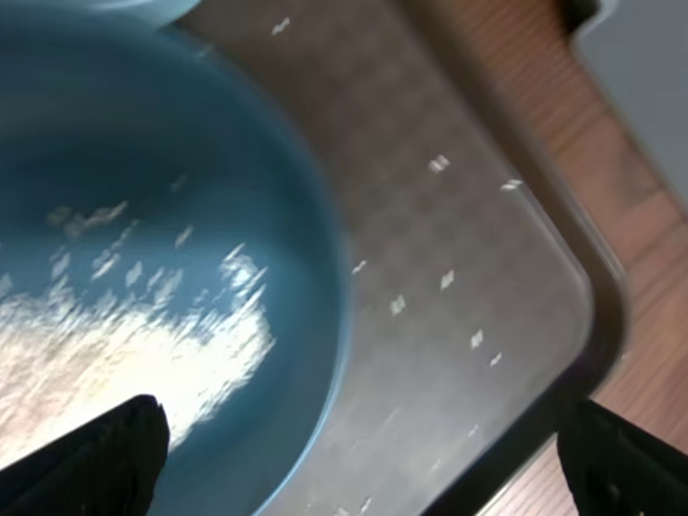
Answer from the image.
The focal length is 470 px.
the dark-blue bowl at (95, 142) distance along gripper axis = 0.123 m.
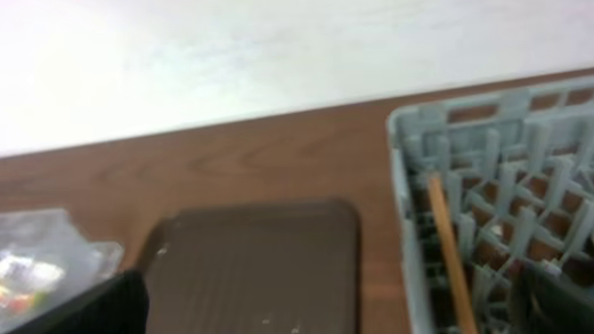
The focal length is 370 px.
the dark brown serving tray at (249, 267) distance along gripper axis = 0.298 m.
